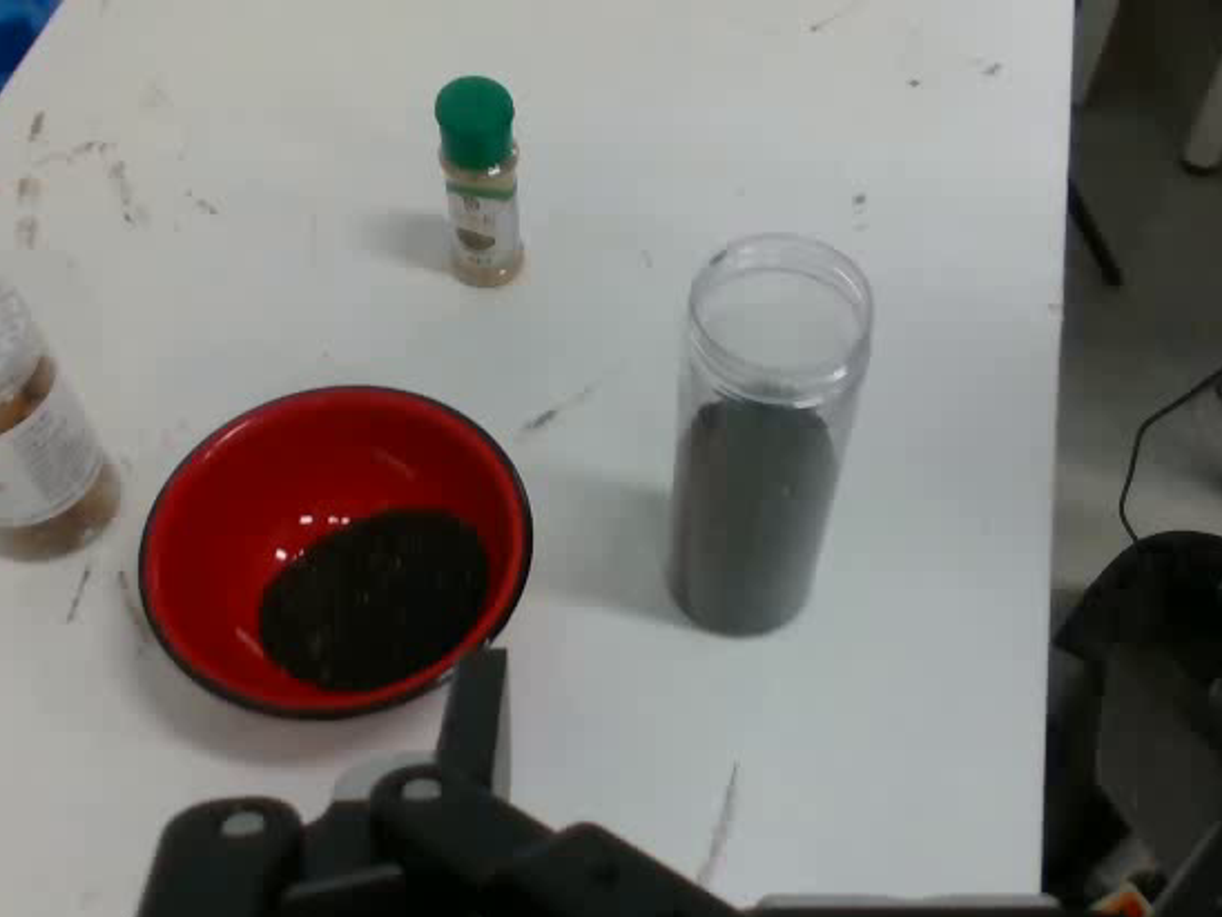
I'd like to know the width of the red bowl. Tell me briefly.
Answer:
My estimate is 15.6 centimetres.
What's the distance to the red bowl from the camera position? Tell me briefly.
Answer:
It's 59.4 centimetres away.
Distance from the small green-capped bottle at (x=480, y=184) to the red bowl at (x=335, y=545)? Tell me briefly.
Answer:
They're about 18.4 centimetres apart.
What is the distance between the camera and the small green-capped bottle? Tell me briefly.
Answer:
Estimated at 63.3 centimetres.
